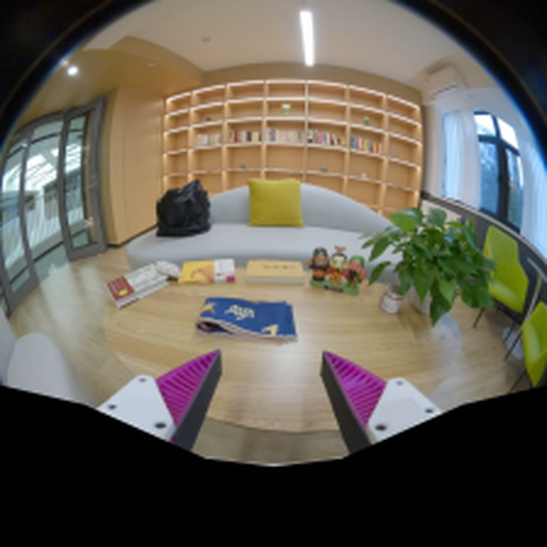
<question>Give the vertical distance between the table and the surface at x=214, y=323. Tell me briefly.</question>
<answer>Relative to the table, the height of the surface at x=214, y=323 is 16 millimeters.</answer>
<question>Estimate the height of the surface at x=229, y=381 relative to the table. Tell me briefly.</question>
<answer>Relative to the table, the height of the surface at x=229, y=381 is 0 millimeters.</answer>
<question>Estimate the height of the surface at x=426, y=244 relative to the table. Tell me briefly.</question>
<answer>Relative to the table, the height of the surface at x=426, y=244 is 237 millimeters.</answer>
